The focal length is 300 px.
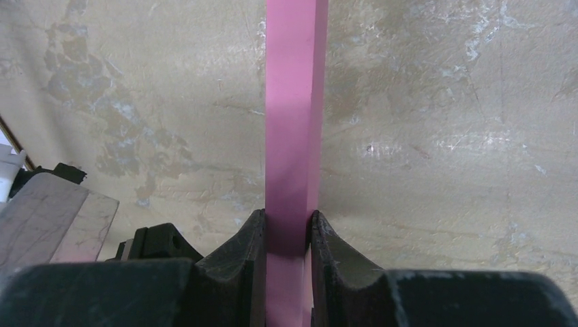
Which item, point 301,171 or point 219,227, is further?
point 219,227

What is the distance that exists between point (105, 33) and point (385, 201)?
0.867 feet

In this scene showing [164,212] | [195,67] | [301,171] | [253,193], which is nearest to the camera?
[301,171]

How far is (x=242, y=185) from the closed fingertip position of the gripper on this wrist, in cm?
12.6

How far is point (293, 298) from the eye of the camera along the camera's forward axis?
14.0cm

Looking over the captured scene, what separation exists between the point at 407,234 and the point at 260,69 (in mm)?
172

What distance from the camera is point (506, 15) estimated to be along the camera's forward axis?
162mm

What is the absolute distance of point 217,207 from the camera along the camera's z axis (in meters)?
0.287

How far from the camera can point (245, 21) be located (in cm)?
20.4

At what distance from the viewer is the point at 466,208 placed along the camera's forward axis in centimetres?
21.6

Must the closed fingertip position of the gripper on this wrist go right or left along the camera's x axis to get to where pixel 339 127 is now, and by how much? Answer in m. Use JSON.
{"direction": "right", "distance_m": 0.035}

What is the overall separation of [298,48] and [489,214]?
0.635 ft

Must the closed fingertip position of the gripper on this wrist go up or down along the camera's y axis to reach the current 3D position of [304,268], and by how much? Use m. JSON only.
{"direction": "down", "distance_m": 0.020}

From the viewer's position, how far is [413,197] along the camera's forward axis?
224 millimetres

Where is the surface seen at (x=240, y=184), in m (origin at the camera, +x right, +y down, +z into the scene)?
(-0.049, 0.015, 0.266)

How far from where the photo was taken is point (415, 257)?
246 millimetres

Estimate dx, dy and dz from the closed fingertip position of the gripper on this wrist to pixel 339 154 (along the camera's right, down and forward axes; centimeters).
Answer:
(3.6, -3.6, 7.8)

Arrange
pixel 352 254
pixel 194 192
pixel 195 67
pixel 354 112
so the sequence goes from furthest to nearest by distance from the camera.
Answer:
pixel 194 192
pixel 195 67
pixel 354 112
pixel 352 254

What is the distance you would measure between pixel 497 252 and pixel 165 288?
258 mm

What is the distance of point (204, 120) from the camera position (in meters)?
0.249

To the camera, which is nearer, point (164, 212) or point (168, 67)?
point (168, 67)

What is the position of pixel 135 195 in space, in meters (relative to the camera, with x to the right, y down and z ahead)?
(-0.169, 0.030, 0.314)

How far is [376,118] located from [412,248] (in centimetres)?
11.5

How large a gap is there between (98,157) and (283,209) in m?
0.269

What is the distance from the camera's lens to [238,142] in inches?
9.74

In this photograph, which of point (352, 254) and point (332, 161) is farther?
point (332, 161)

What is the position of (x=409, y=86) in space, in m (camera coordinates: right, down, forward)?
(0.075, -0.053, 0.192)
